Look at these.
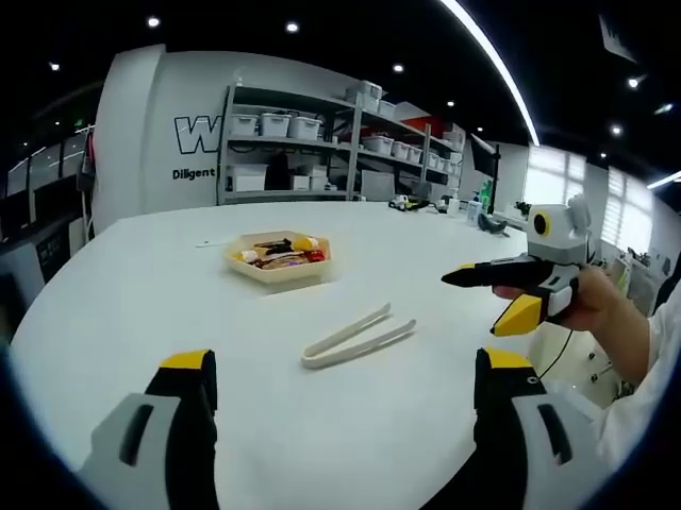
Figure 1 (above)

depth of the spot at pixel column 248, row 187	202 centimeters
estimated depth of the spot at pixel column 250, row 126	180 centimeters
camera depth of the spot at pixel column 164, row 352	16 centimeters
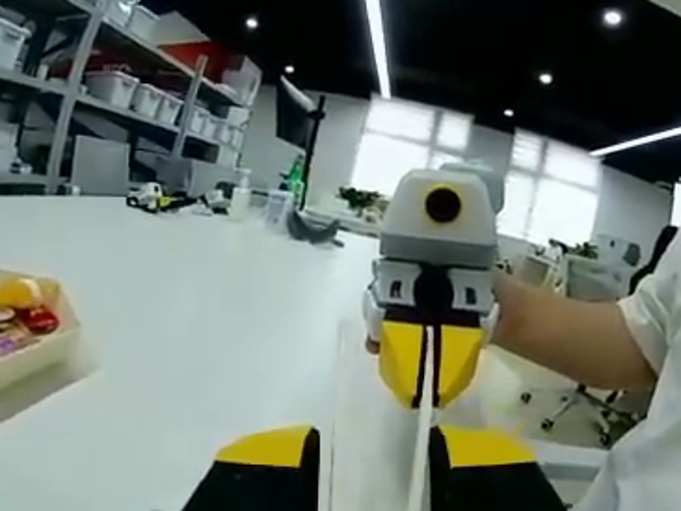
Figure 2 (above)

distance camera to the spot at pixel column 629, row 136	418 centimeters
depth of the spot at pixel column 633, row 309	34 centimeters
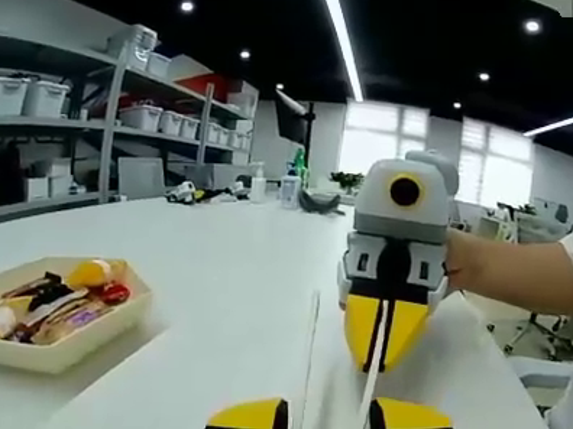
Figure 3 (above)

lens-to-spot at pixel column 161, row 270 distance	39 centimeters
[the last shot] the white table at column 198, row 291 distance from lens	33 centimeters
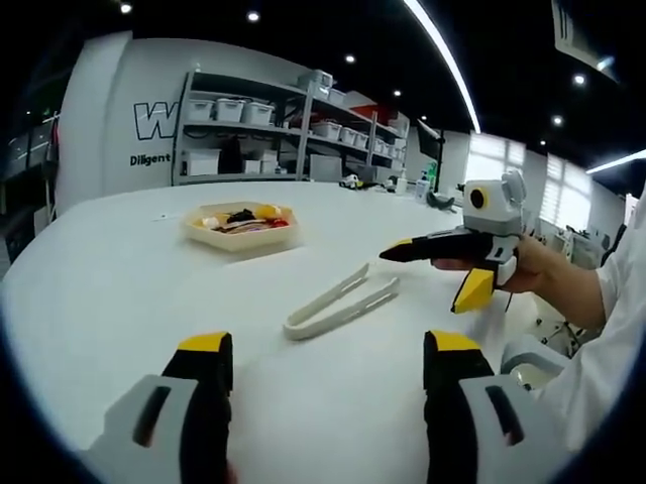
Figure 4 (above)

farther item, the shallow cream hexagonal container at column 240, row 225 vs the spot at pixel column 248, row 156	The spot at pixel column 248, row 156
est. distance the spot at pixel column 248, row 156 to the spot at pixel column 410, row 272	273 centimeters
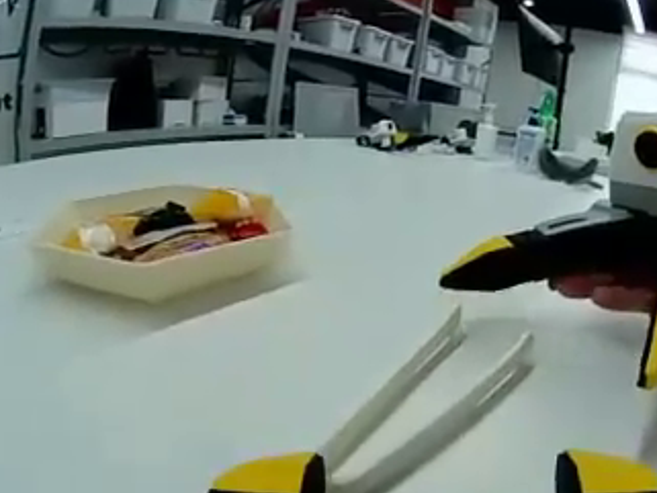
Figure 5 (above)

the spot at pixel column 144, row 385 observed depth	18 centimeters
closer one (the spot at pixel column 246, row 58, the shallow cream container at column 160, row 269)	The shallow cream container at column 160, row 269
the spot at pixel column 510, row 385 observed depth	19 centimeters
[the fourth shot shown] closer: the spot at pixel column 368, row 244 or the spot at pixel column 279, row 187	The spot at pixel column 368, row 244
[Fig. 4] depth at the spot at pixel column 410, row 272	29 centimeters
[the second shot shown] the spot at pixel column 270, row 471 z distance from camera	8 centimeters
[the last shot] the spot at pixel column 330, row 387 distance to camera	19 centimeters
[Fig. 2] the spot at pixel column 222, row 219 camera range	132 centimeters
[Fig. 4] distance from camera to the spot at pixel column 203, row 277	21 centimeters
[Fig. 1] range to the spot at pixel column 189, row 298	26 centimeters
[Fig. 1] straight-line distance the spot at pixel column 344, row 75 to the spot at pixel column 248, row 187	235 centimeters
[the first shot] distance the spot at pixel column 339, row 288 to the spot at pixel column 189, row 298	23 centimeters
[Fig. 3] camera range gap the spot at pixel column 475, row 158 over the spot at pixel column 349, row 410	471 centimeters
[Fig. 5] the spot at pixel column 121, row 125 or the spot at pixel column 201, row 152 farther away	The spot at pixel column 121, row 125
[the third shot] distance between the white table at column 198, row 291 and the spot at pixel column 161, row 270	9 centimeters
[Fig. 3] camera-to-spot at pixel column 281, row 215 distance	104 centimeters
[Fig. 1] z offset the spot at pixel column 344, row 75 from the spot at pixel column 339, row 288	226 centimeters
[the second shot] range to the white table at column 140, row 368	27 centimeters
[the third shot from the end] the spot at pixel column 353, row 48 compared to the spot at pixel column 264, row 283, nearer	The spot at pixel column 264, row 283
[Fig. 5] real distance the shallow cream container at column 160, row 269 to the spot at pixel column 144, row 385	7 centimeters
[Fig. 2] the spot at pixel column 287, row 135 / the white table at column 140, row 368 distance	199 centimeters
